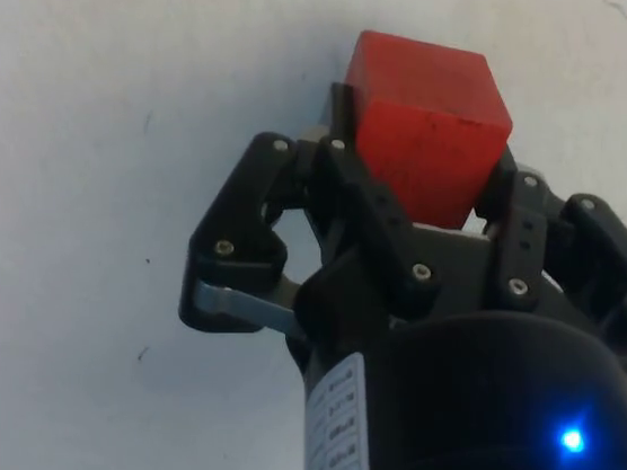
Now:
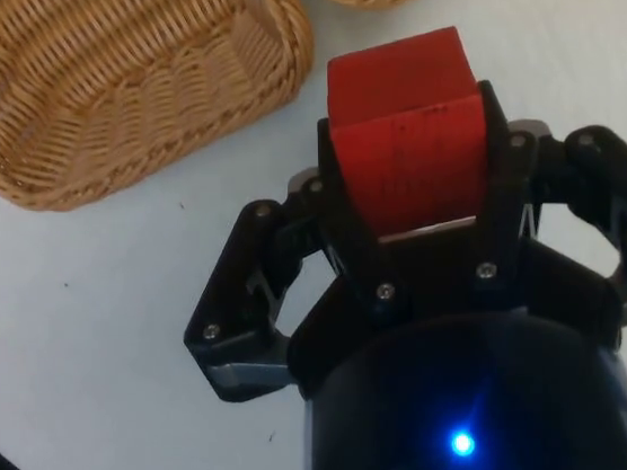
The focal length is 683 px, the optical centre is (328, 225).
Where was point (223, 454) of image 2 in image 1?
[72, 375]
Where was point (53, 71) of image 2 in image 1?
out of view
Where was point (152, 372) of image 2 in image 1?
out of view
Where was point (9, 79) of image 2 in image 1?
out of view
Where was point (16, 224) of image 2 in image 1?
out of view
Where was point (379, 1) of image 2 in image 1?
out of view
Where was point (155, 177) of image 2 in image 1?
out of view
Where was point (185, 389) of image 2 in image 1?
[23, 276]
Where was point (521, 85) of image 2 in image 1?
out of view
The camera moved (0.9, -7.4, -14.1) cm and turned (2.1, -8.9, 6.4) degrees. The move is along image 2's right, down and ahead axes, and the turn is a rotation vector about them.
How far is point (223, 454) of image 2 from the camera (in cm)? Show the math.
In image 1: (72, 375)
Lens distortion: small
Corrected for the turn = (72, 375) rotated by (-2.1, 8.9, -6.4) degrees = (204, 416)
Shift in y = 416 - 454 = -38 px
Pixels from centre = 416 - 225 = 191 px
Depth = (focal length × move down - pixels from centre × move ahead) / shift = (683 × (-7.4) - 191 × (-14.1)) / (-38) = (-5054.2 - (-2693.1)) / (-38) = -2361.1 / (-38) = 62.1 cm
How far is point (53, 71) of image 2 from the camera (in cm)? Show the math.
In image 1: out of view, so can't triangulate
Estimated depth ≈ 38.8 cm
